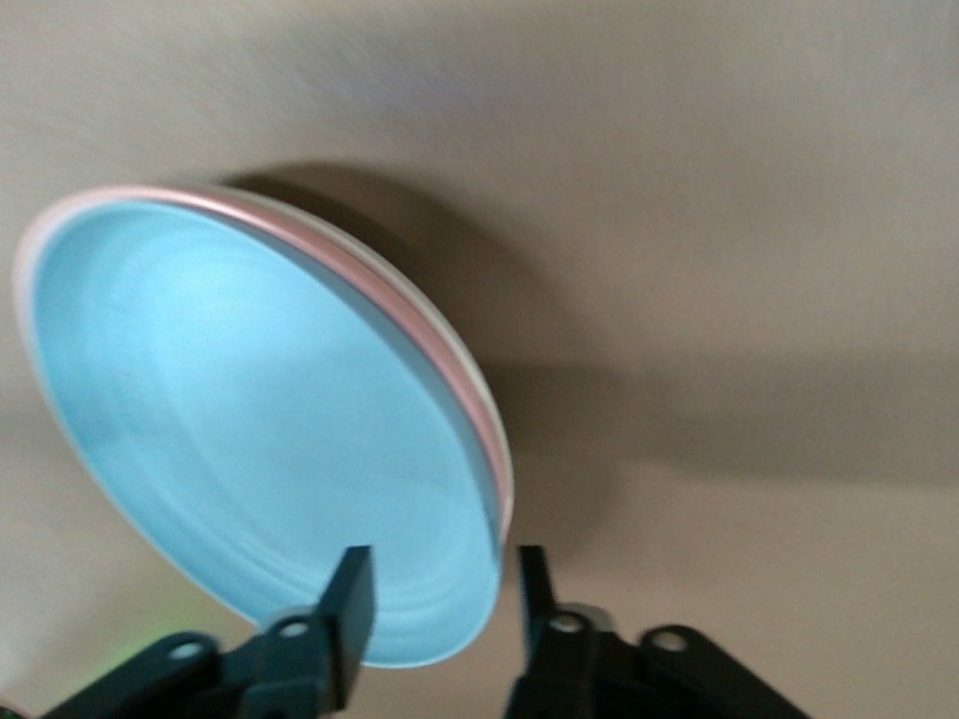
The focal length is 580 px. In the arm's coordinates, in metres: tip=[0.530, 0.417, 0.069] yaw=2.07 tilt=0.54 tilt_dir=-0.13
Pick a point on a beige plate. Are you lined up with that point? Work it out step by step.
Beige plate: pixel (507, 477)
Spot straight below the gripper: (511, 433)
Offset right in the picture ≈ 0.010 m
Offset up in the picture ≈ 0.017 m (as if seen from straight overhead; perspective puts the point's pixel below the landing spot)
Picture right, in the arm's axes = (cos(yaw), sin(yaw)) = (cos(2.07), sin(2.07)) = (-0.479, 0.878)
Picture up, in the arm's axes = (-sin(yaw), cos(yaw)) = (-0.878, -0.479)
Move = offset right × picture right + offset up × picture up = 0.010 × (-0.479, 0.878) + 0.017 × (-0.878, -0.479) = (-0.020, 0.001) m
Target = tip + move = (0.530, 0.417) + (-0.020, 0.001) = (0.510, 0.418) m
Length of the move = √((-0.020)² + 0.001²) = 0.02002 m
Lined up (within 0.02 m)? 0.02002 ≥ 0.02, so no
